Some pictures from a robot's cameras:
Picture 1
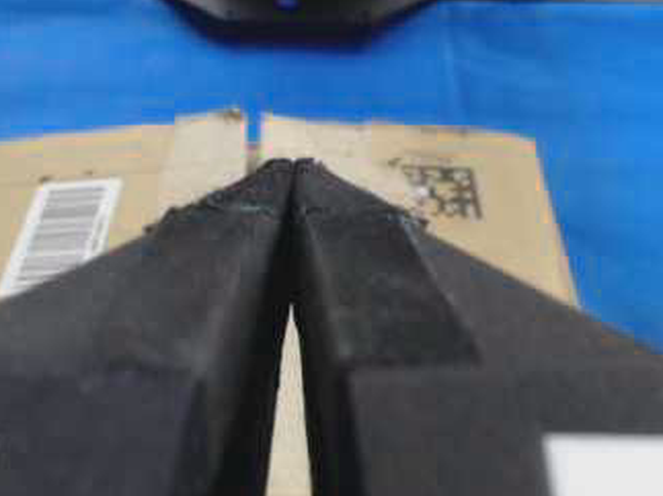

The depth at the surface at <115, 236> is 41.4 centimeters.
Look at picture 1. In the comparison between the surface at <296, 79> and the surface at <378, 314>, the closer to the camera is the surface at <378, 314>.
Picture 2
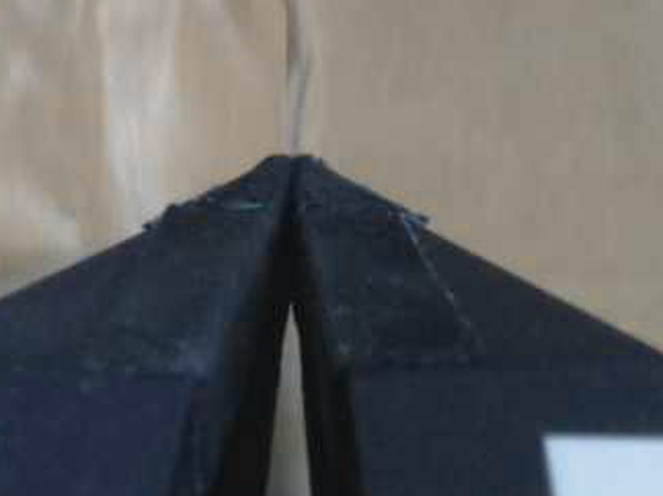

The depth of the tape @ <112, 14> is 17.0 centimeters.
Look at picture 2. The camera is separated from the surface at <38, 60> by 16.8 centimeters.
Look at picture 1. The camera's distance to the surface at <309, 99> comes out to 69.6 centimeters.
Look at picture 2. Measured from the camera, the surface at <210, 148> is 16.1 centimeters away.
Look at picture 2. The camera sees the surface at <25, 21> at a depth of 17.1 centimeters.
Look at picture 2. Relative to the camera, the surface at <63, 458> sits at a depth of 5.7 centimeters.
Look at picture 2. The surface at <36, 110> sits 16.5 centimeters from the camera.
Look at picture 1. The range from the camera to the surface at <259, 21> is 73.4 centimeters.
